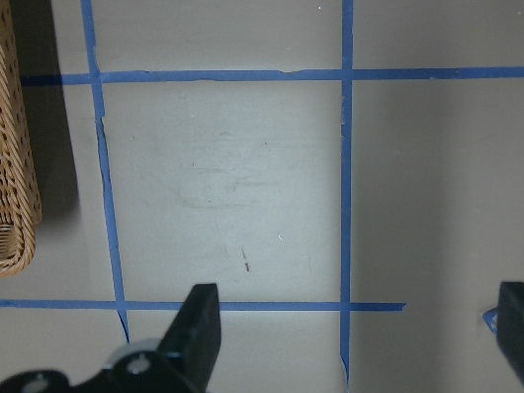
The arm's lateral step to align the jaws with the basket seen at (21, 206) is 0.28 m to the left.
Moving straight along its axis, the tool tip reaches the level of the basket seen at (21, 206) after 0.23 m.
